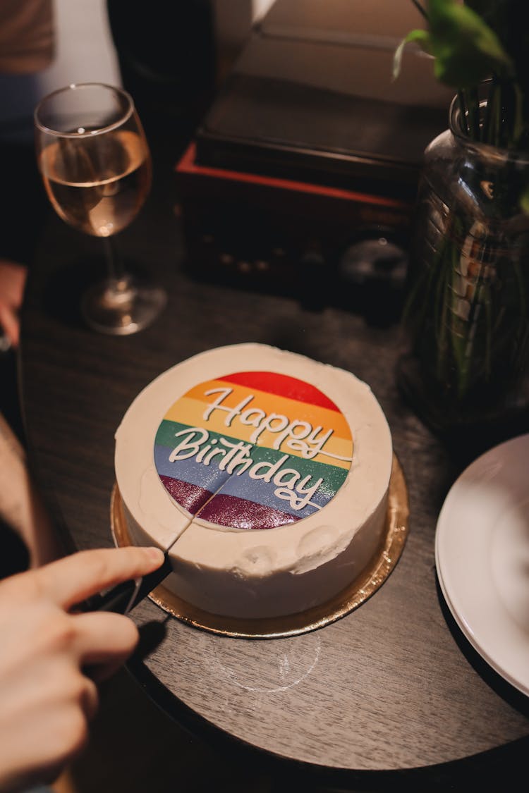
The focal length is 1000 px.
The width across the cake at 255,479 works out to 17.1 centimetres.
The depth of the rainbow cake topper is 60.8 centimetres.
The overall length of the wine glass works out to 17.5 centimetres.
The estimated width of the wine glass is 7.1 centimetres.
